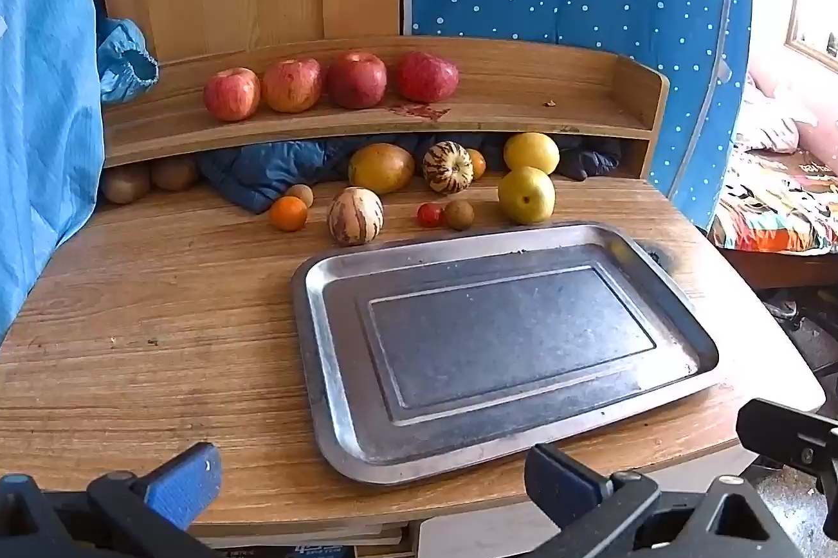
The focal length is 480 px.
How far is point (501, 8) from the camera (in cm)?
45.4
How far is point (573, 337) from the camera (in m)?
0.33
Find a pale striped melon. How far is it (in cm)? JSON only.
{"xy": [355, 216], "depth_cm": 38.2}
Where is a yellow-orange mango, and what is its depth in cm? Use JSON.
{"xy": [381, 168], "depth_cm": 43.7}
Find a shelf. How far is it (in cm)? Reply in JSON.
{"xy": [498, 112], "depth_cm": 47.2}
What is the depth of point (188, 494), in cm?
11.1
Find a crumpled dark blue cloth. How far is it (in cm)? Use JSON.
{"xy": [267, 170], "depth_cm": 44.7}
